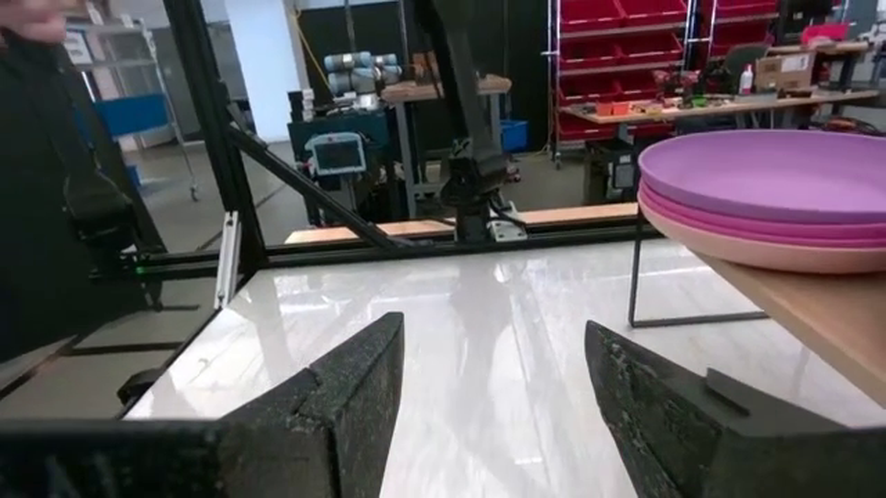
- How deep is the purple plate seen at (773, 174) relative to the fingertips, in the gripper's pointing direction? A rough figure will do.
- roughly 0.25 m
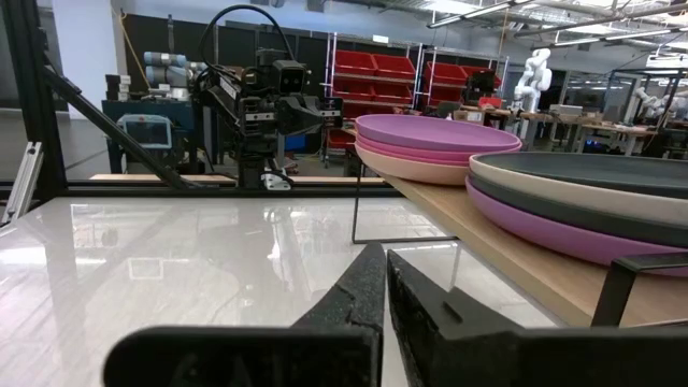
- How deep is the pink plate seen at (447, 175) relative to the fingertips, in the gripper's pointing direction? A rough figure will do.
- roughly 0.22 m
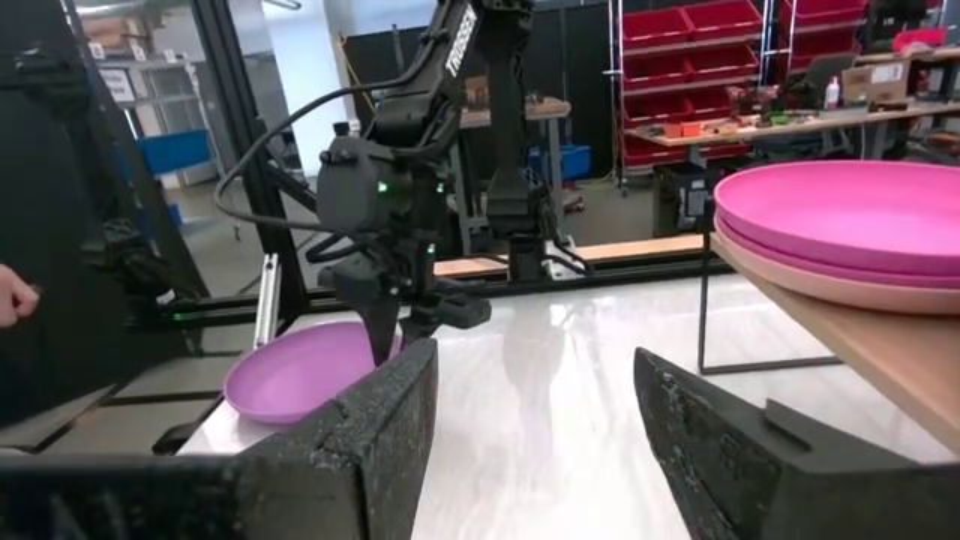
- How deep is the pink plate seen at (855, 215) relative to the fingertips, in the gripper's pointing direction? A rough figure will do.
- roughly 0.23 m
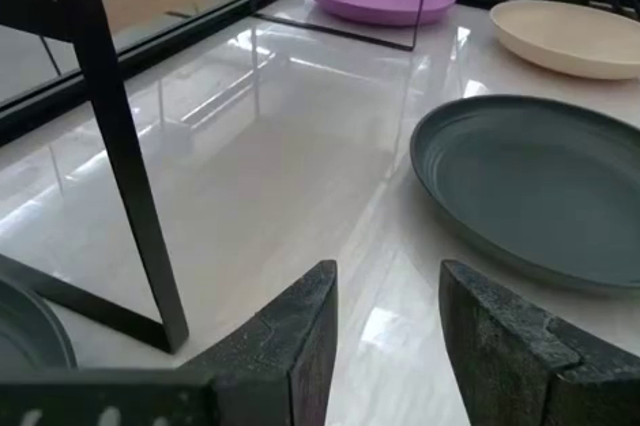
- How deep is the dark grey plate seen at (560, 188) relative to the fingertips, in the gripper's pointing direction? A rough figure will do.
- roughly 0.21 m
